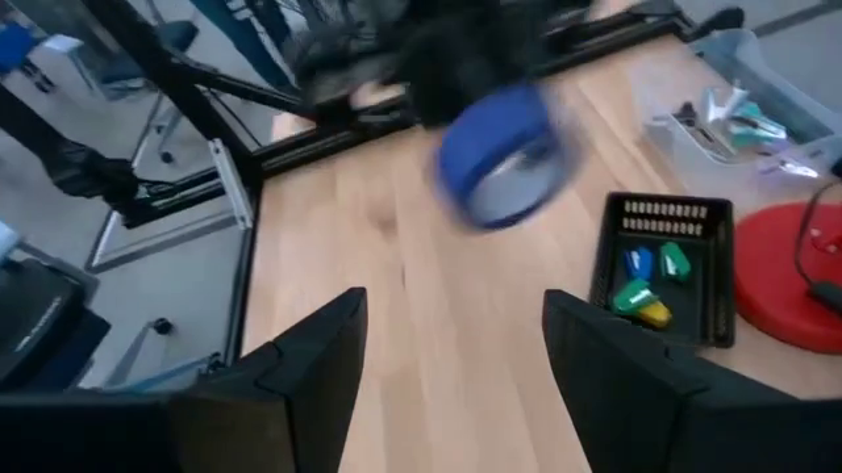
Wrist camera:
Query: I need the approach-axis distance from the fingertips to the black basket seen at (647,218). Measure in cm. Roughly is fine. Number only.
Result: 34
Query: teleop check: sideways distance from claw to the black basket (cm)? Roughly is fine.
Result: 23 right
Query: To aim at the blue tape roll, must I shift up or down in what my camera sees?
Result: up
Query: L/R offset to the blue tape roll from the tips (cm)? Roughly is fine.
Result: 2 right
Query: How far is the blue tape roll from me, looking through this camera (cm)? Roughly is fine. Number only.
Result: 17
